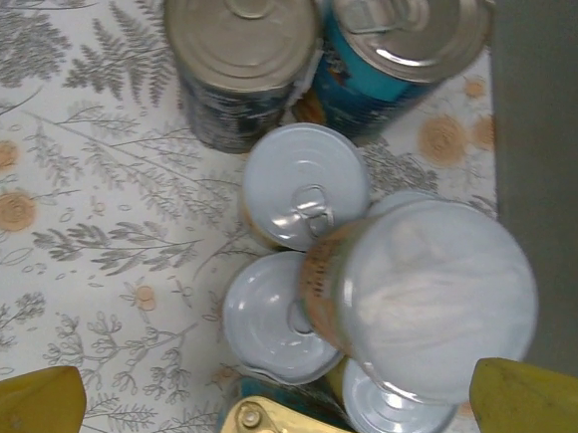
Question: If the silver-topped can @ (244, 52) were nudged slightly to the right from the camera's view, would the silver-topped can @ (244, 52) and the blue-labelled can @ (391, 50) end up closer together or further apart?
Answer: closer together

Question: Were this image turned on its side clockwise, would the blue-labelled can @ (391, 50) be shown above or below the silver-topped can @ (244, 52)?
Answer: below

